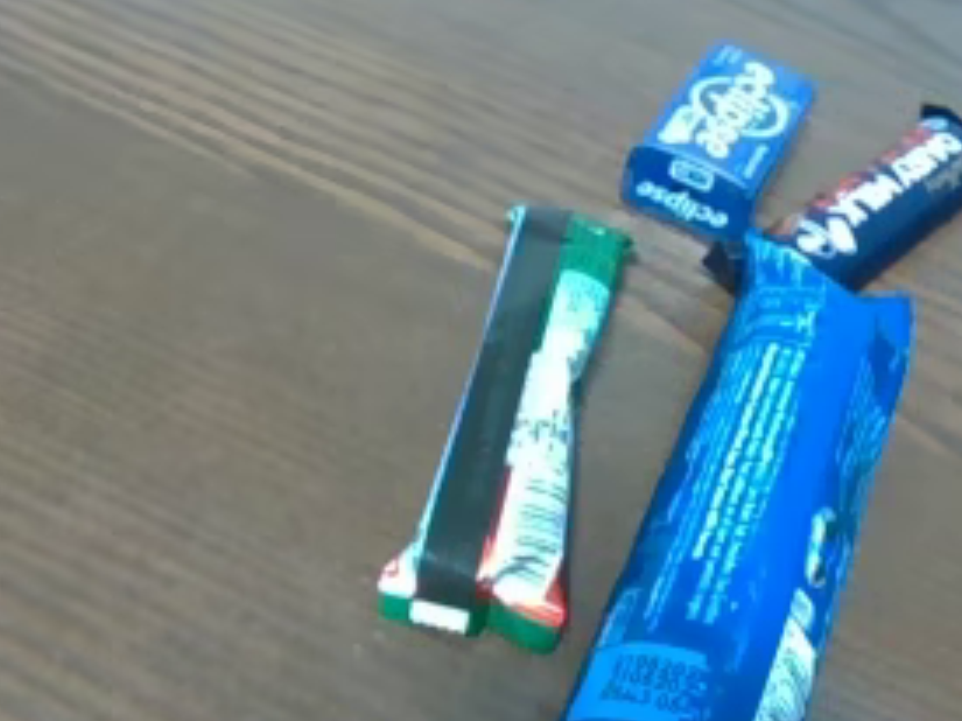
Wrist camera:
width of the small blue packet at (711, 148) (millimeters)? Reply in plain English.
38 mm wide.
